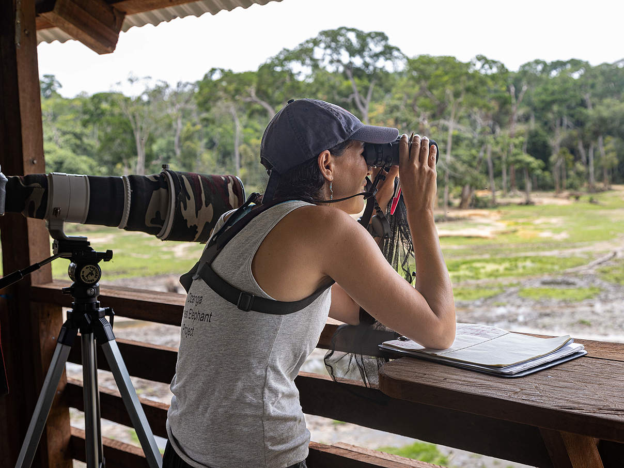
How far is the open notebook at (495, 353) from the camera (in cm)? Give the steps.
Edge pixels: (389, 340), (566, 361)
True size ≈ 28.1 cm
Size in pixels = √((566 - 389)² + (361 - 340)²) = 178 px
Focal length ≈ 540 px
Depth = focal length · true size / size in pixels = 540 · 28.1 / 178 = 85.2 cm
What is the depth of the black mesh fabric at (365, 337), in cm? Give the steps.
Edge pixels: (402, 195), (339, 379)
True size ≈ 38.9 cm
Size in pixels = √((402 - 339)² + (379 - 195)²) = 194 px
Depth = focal length · true size / size in pixels = 540 · 38.9 / 194 = 108.3 cm
